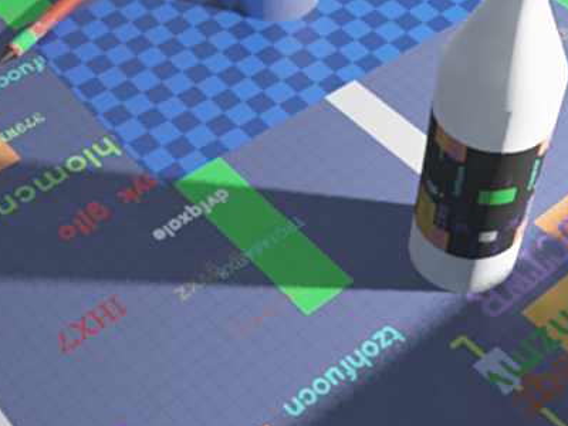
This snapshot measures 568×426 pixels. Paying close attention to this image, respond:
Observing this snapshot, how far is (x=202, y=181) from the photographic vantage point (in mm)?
839

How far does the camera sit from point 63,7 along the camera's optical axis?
948 millimetres

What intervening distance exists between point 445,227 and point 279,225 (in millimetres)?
139

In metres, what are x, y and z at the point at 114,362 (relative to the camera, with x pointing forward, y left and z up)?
(0.738, 0.116, -0.102)

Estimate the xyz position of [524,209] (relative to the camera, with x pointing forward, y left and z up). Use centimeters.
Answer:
(72.2, -15.8, 0.2)

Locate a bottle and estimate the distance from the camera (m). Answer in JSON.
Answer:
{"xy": [493, 111], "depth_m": 0.633}

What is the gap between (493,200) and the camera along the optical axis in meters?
0.696

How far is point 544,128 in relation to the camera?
2.155 ft

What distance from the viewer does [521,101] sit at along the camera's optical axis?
2.063ft

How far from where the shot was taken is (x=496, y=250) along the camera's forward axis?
0.741 m

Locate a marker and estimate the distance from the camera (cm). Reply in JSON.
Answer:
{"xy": [48, 17], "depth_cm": 93.8}

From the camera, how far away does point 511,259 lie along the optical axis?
0.769 m

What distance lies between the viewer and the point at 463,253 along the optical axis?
29.19 inches
